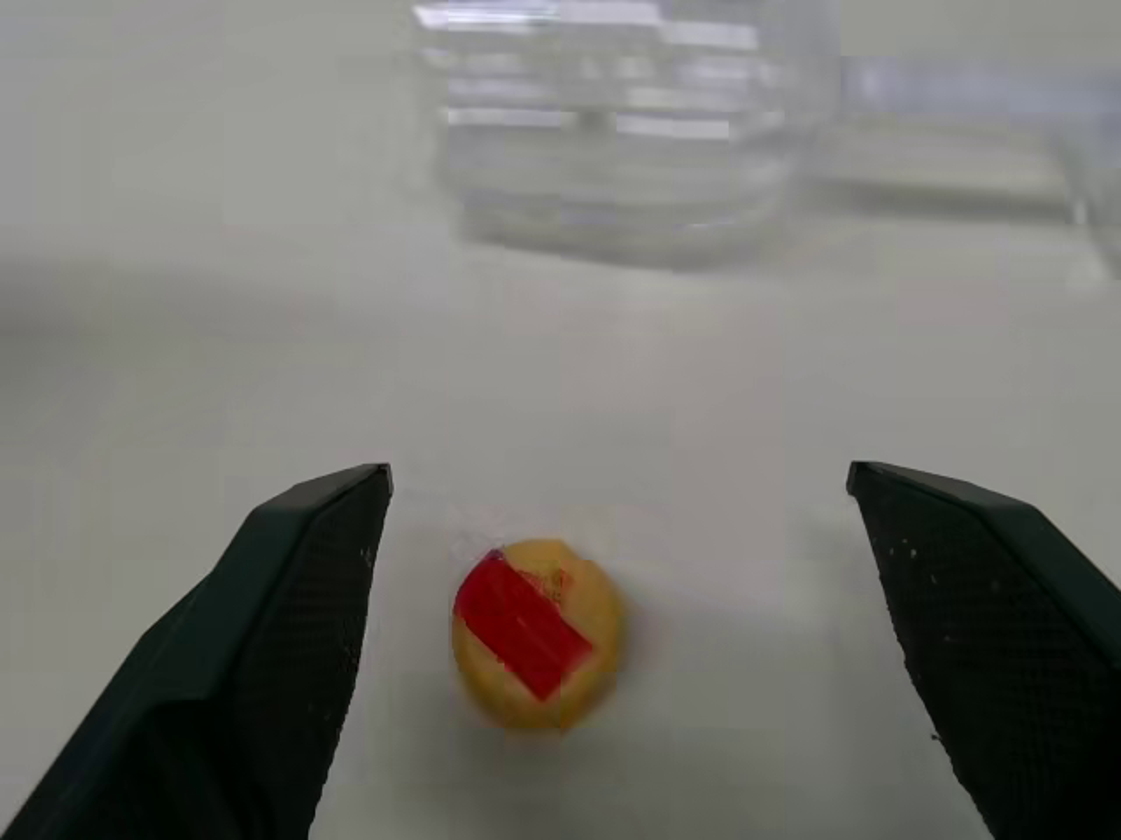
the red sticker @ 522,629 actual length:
0.021 meters
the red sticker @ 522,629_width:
0.011 meters
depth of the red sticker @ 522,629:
0.102 meters
